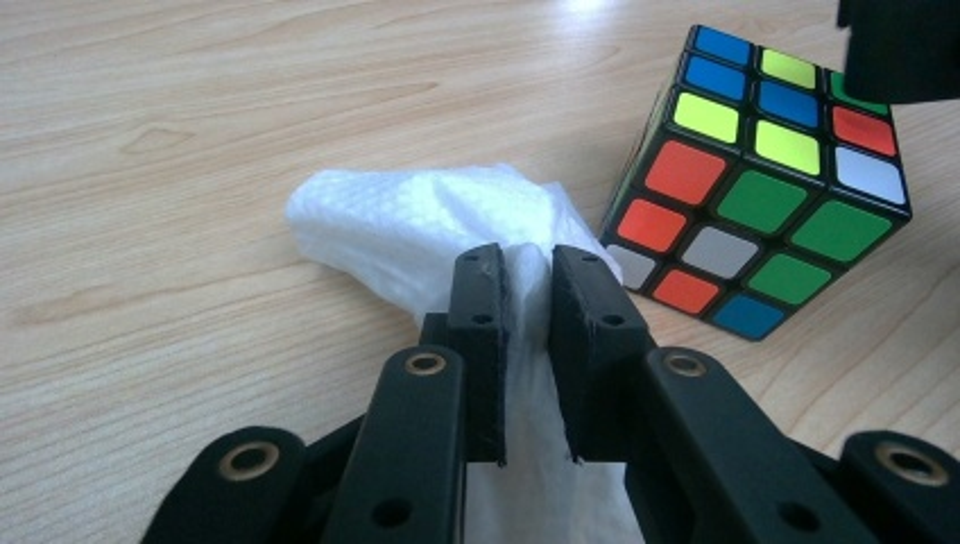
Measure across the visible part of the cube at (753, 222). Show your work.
True size ≈ 7.3 cm
Opposite edges: (709, 320), (825, 69)
Size in the image = √((825 − 709)² + (320 − 69)²) = 277 px
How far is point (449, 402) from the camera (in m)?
0.061
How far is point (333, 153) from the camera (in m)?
0.169
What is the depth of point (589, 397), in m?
0.076
